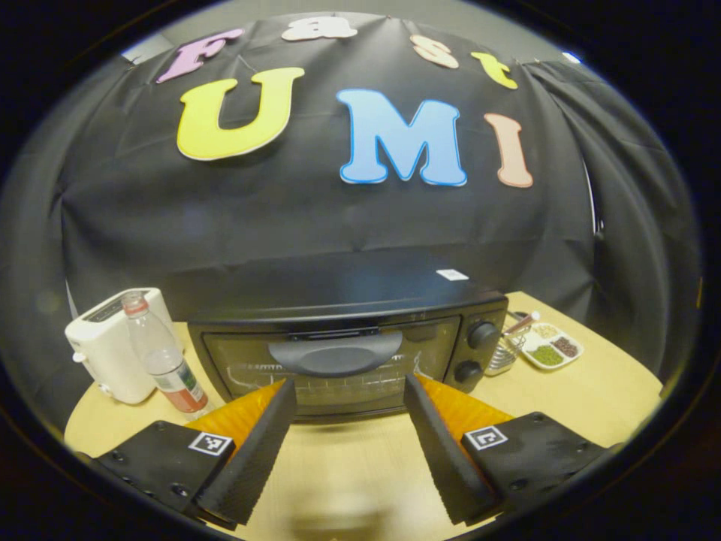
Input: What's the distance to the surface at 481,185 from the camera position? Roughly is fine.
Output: Approximately 62 cm.
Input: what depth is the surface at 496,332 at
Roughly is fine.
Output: It's 23 cm away.
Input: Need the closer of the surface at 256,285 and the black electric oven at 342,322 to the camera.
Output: The closer one is the black electric oven at 342,322.
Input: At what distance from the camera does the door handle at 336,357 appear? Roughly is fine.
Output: I'd estimate 19 cm.
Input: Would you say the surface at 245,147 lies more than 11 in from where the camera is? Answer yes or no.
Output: yes
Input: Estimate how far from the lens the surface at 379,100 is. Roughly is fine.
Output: About 50 cm from the camera.
